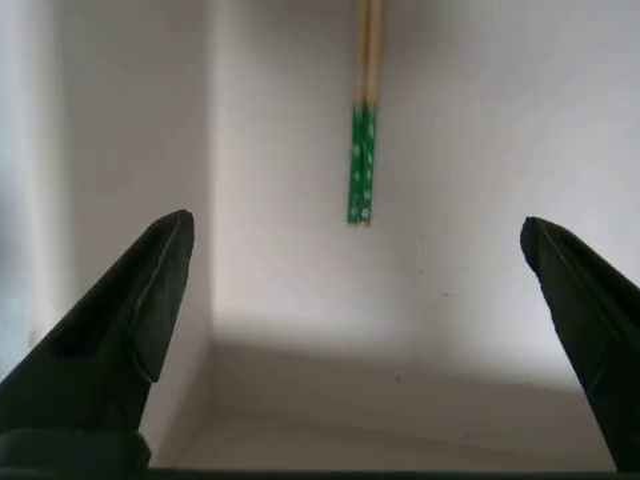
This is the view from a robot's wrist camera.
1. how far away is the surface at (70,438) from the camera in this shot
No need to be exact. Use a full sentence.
In camera coordinates, the surface at (70,438) has a depth of 0.06 metres.
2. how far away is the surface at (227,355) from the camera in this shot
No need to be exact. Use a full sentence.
In camera coordinates, the surface at (227,355) has a depth of 0.33 metres.
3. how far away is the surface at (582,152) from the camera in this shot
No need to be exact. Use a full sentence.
In camera coordinates, the surface at (582,152) has a depth of 0.24 metres.
